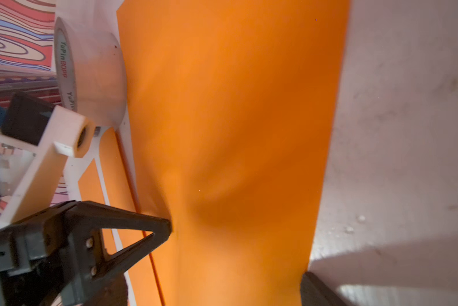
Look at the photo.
[request] Up or down, going by the wrist camera, to point the end effector at the orange sheet located at (233, 66)?
[reply] up
[request] What does the arm have to do, in the gripper's frame, to bring its fingertips to the tape roll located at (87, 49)? In millimetres, please.
[reply] left: 119 millimeters, then up: 103 millimeters, then forward: 139 millimeters
[request] How far in front of the end effector tip, along its axis, is the orange sheet located at (233, 66)? In millimetres, please.
[reply] 54 millimeters
